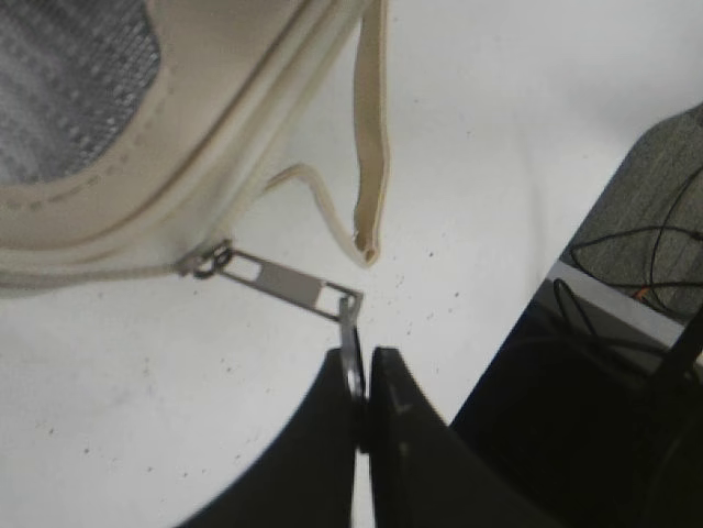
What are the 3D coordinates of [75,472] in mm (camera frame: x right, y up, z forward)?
(-121, -99, 239)

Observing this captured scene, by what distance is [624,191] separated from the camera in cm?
122.1

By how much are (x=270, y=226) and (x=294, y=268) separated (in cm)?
2.3

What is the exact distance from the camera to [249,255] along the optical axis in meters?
0.250

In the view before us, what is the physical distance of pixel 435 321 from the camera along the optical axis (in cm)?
27.4

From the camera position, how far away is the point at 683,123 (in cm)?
124.4

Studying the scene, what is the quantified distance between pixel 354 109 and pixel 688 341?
0.372 metres

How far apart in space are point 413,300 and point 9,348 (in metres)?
0.180

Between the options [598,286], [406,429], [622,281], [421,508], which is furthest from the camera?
[622,281]

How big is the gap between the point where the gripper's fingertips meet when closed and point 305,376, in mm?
146

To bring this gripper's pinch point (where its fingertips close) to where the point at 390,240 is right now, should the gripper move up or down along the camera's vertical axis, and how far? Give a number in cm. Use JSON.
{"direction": "up", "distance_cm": 3.5}

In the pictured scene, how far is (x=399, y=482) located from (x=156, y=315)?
19.5cm

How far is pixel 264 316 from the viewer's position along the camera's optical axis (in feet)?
0.834

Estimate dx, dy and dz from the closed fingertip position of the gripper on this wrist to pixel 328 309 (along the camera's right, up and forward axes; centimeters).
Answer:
(-1.3, 0.1, 14.1)

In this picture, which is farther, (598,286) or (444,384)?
(598,286)

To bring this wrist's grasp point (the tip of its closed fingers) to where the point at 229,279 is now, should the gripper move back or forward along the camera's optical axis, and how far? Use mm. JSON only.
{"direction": "forward", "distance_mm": 128}

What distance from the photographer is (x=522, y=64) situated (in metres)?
0.274

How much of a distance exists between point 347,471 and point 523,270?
22.9cm

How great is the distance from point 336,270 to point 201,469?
11.1 cm

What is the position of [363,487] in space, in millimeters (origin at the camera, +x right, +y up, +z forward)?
(6, -122, 274)

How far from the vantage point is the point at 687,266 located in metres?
1.278

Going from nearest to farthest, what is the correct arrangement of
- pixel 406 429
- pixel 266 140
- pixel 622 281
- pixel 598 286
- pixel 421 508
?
pixel 421 508 → pixel 406 429 → pixel 266 140 → pixel 598 286 → pixel 622 281

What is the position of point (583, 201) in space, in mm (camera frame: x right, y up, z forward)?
(124, 24, 290)

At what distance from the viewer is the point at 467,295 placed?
0.910 feet

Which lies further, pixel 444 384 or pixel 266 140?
pixel 444 384

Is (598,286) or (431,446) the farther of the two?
(598,286)

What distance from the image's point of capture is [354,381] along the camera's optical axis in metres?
0.101
